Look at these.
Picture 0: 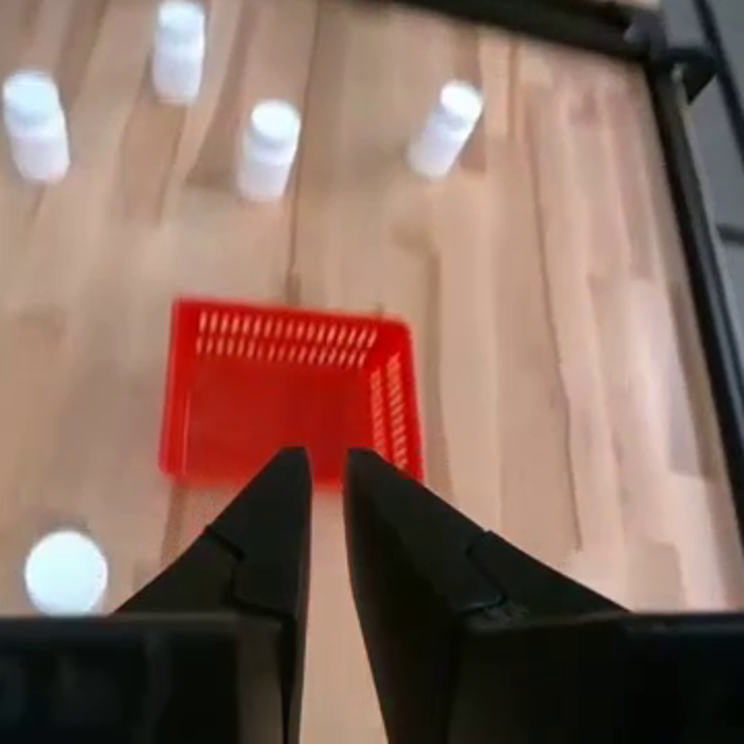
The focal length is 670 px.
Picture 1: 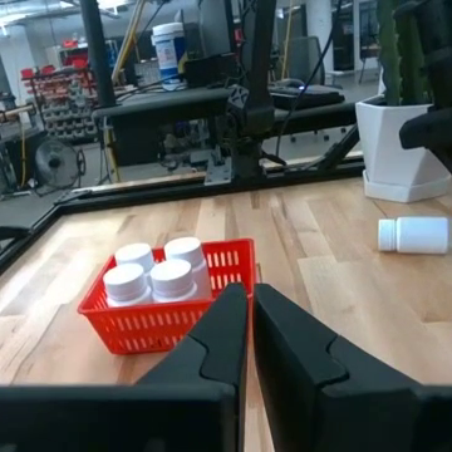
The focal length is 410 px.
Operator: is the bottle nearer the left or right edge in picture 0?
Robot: left
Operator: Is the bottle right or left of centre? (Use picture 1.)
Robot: right
